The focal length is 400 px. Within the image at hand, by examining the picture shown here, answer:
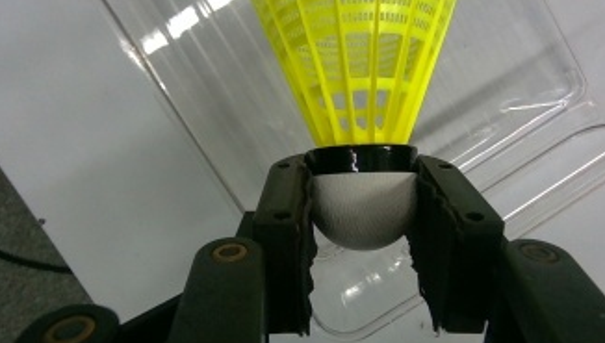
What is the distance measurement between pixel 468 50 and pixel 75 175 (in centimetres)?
17.9

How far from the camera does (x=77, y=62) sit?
6.58 inches

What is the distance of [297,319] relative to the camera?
0.076m

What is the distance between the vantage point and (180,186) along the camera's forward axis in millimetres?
175

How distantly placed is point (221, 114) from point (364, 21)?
10.3 centimetres

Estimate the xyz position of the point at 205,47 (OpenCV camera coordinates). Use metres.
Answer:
(-0.041, -0.052, 0.170)

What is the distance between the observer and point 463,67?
7.06 inches

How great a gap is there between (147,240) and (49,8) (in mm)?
102

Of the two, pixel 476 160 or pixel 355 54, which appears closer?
pixel 355 54

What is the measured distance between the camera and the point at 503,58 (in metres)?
0.180

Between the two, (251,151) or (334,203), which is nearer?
(334,203)

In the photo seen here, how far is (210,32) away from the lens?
17.0cm

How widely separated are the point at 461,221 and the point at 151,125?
0.455ft

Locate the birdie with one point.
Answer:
[351, 56]

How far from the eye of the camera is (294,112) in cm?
17.6

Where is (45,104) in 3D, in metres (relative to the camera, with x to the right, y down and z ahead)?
(-0.105, -0.027, 0.168)

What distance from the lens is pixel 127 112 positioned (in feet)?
0.560
